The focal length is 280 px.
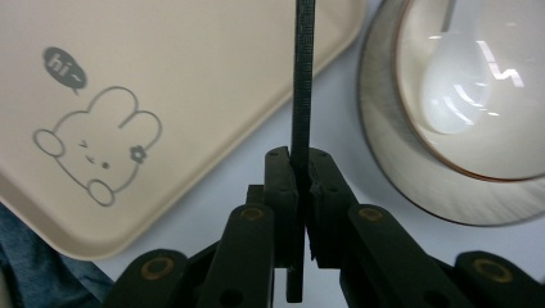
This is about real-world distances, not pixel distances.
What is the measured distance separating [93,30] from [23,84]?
0.058 metres

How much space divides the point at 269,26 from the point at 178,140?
0.321 feet

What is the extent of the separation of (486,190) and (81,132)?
0.931ft

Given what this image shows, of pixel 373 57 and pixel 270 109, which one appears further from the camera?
pixel 270 109

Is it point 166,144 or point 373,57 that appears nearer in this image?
point 373,57

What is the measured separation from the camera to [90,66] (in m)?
0.183

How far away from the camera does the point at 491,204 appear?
7.53 inches

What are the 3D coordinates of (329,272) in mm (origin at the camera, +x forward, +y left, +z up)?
(208, -43, -89)

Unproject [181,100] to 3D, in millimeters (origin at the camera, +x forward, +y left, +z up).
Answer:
(188, 61, 36)

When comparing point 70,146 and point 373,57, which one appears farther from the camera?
point 70,146

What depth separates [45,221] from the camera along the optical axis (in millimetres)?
191

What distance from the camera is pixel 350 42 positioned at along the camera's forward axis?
0.189m

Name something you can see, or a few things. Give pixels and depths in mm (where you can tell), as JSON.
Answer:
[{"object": "bowl", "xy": [514, 148]}, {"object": "chopstick", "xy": [302, 82], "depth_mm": 82}, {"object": "white spoon", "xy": [449, 96], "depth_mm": 168}]

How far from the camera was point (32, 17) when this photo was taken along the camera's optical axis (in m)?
0.178

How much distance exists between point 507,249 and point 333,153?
157 millimetres

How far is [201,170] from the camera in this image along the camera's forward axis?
0.192 m

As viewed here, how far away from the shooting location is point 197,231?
200 mm

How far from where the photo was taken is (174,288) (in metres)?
0.051
